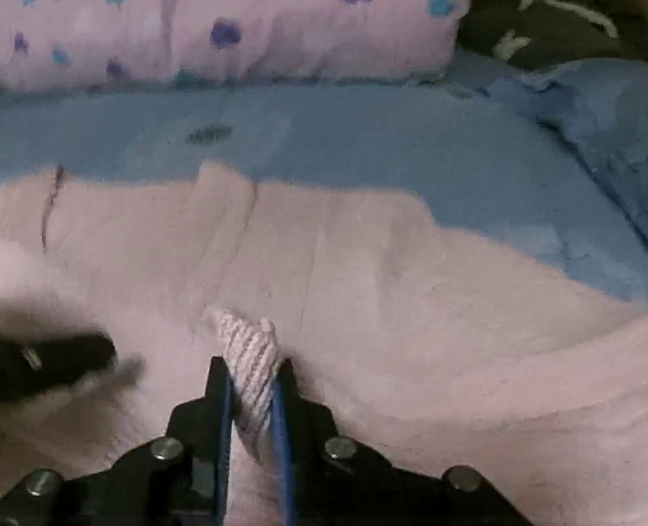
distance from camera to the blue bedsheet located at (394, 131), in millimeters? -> 399
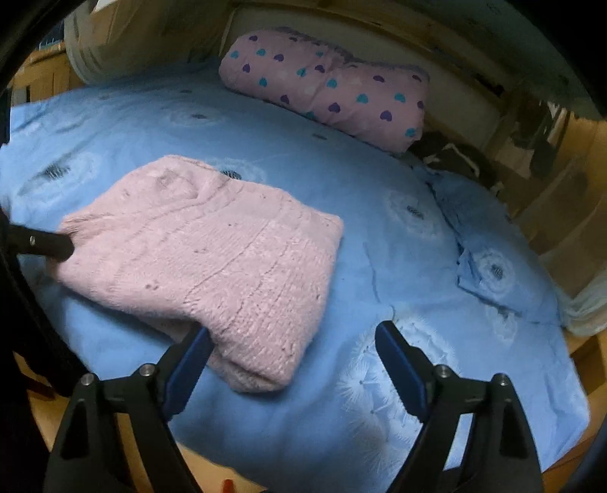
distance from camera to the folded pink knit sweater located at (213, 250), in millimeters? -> 157
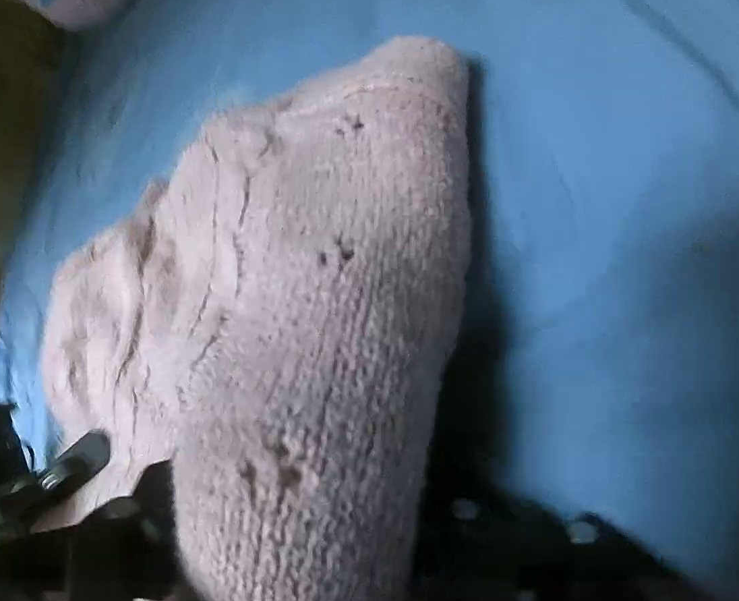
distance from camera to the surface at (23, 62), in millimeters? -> 850
